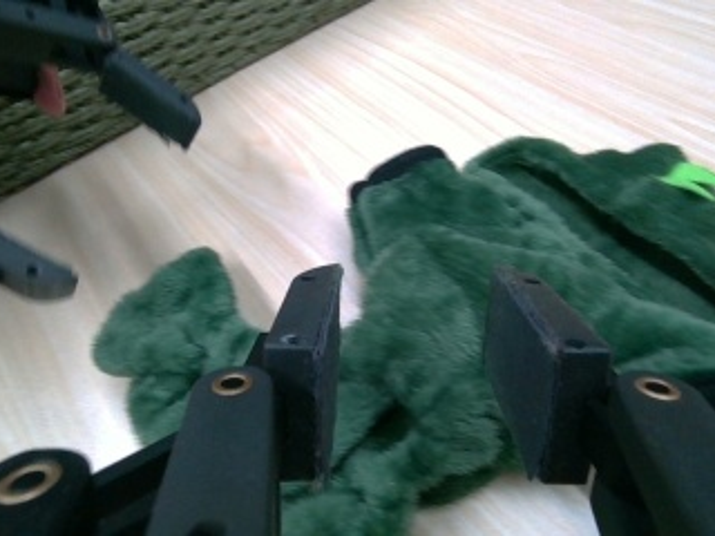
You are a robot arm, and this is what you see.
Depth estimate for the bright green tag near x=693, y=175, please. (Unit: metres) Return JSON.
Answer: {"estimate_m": 0.189}
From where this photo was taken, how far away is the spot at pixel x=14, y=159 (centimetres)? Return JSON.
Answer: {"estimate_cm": 28.4}
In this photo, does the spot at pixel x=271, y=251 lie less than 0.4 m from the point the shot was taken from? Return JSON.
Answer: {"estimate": true}
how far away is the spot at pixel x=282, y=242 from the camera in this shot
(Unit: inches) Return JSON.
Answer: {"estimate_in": 9.6}
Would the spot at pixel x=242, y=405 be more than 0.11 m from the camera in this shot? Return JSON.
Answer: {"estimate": false}
